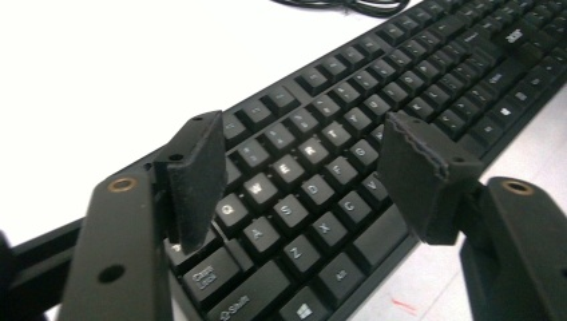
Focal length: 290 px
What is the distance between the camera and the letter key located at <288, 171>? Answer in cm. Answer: 15.7 centimeters, roughly.
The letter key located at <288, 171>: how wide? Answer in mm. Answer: It's about 13 millimeters across.
